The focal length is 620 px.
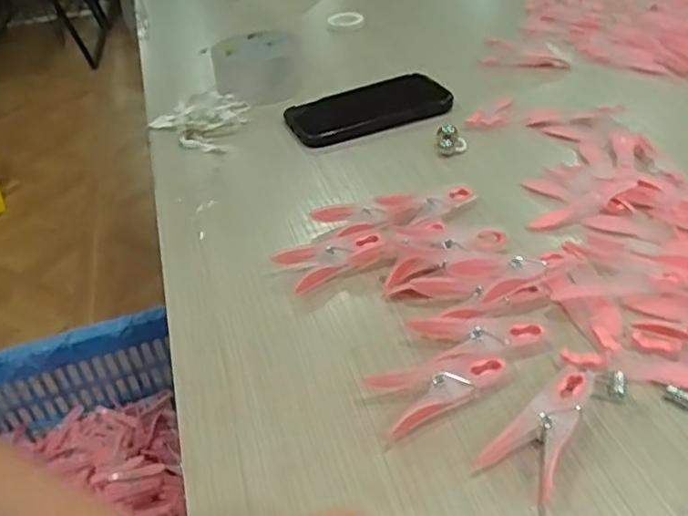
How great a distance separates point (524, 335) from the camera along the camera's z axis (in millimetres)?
349

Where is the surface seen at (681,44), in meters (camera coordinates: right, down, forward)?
(0.341, -0.217, 0.643)

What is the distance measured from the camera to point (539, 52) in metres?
0.677

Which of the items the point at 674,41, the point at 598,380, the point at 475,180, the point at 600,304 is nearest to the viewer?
the point at 598,380

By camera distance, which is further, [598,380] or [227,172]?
[227,172]

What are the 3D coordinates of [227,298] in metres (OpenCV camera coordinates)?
(-0.076, 0.026, 0.403)

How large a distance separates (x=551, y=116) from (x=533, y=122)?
0.021 meters

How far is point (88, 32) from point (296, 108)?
4.791ft

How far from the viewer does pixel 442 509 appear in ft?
0.932

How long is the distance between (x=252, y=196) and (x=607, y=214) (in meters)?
0.267

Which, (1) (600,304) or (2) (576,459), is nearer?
(2) (576,459)

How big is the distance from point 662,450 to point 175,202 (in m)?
0.359

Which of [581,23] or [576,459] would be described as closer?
[576,459]

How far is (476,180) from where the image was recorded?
50.6 cm

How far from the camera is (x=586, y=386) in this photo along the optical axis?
32.0cm

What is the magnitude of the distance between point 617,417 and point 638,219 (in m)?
0.173

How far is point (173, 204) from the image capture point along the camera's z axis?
18.79 inches

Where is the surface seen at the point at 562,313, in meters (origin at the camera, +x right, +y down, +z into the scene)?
(0.129, 0.033, 0.373)

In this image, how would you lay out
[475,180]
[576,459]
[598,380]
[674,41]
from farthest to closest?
[674,41]
[475,180]
[598,380]
[576,459]

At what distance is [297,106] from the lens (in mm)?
605

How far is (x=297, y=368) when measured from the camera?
354 mm

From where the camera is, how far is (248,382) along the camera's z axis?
35.2 cm

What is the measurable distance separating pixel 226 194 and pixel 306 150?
85 mm
